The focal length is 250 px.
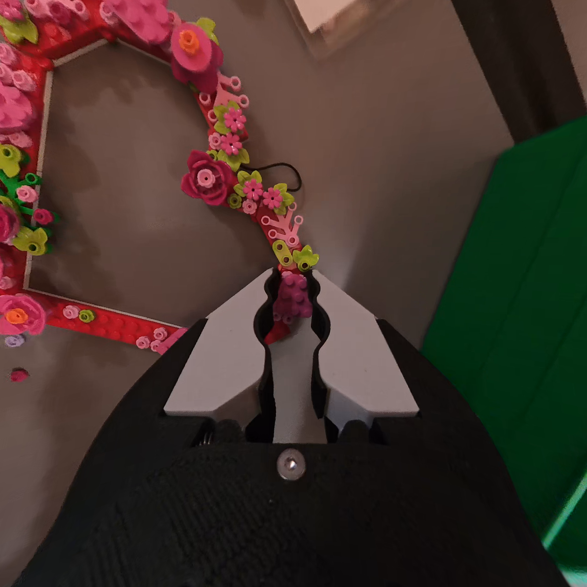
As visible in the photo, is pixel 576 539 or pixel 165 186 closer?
pixel 165 186

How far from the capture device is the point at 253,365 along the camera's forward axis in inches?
3.02

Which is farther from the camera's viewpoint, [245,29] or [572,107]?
[572,107]

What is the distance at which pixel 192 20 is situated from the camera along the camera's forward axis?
11.9 cm

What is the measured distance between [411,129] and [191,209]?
0.444 ft

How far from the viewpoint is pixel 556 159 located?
0.116 m

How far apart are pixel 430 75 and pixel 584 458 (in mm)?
185

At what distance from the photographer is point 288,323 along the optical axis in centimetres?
16.5

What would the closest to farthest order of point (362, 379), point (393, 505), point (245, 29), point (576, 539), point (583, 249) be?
point (393, 505) < point (362, 379) < point (583, 249) < point (245, 29) < point (576, 539)

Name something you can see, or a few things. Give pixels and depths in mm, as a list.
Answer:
- grey table [381, 159]: 146 mm

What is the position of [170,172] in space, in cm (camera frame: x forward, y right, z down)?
(13.5, -6.8, -6.6)

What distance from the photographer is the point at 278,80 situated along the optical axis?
0.130 m

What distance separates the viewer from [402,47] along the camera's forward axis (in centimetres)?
13.2

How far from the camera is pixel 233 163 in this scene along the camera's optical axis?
12.6 cm

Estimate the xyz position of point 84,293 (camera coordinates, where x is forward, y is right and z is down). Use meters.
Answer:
(0.146, -0.123, 0.000)

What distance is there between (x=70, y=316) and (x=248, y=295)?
0.110 m

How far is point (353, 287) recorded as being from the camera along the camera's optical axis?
16.4 centimetres

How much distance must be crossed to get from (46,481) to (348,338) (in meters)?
0.243
